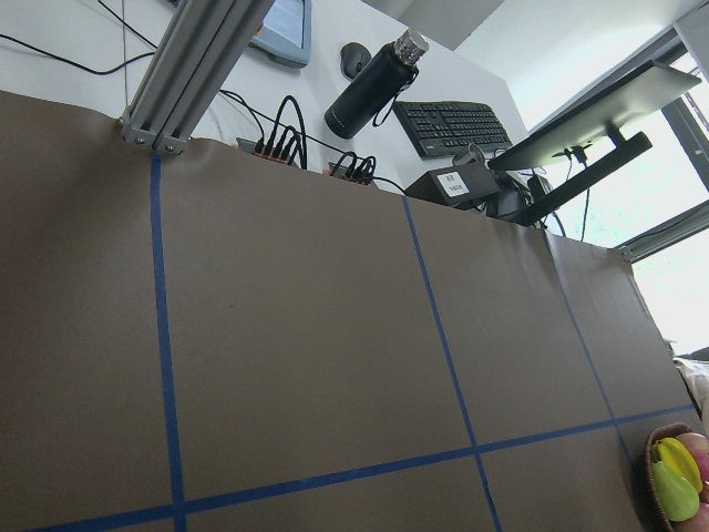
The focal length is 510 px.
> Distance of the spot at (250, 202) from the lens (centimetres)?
62.7 cm
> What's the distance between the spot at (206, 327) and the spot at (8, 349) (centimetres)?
16.8 cm
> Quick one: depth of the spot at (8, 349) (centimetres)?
40.3 cm
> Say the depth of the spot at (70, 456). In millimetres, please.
396 mm
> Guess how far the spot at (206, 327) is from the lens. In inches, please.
20.3 in
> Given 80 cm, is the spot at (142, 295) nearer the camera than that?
Yes
